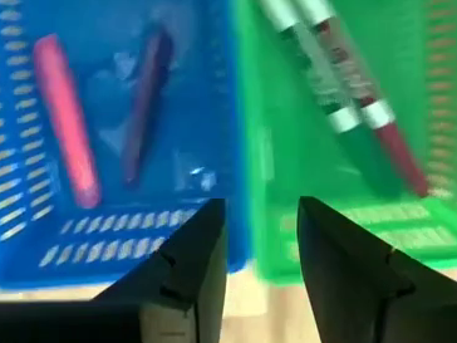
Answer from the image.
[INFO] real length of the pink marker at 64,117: 9 cm.
